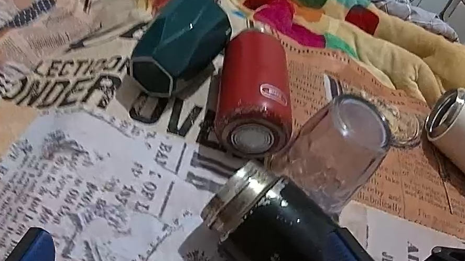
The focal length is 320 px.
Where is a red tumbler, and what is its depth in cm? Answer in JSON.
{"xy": [253, 122], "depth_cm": 22.7}
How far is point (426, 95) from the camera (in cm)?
57.2
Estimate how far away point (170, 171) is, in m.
0.243
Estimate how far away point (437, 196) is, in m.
0.282
